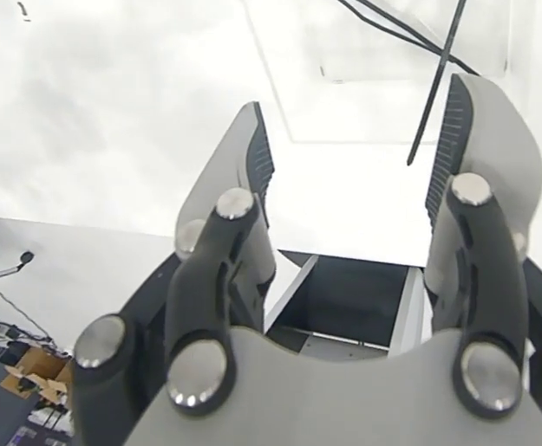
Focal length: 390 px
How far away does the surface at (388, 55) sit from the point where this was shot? 15.5 centimetres or so.
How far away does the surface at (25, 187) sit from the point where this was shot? 40.0 centimetres or so.
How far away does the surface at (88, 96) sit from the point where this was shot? 26.4 centimetres or so.
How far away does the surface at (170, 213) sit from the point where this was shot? 35.0 centimetres or so.
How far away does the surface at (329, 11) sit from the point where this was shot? 14.9 centimetres or so.
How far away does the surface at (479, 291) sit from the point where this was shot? 6.9 centimetres or so.
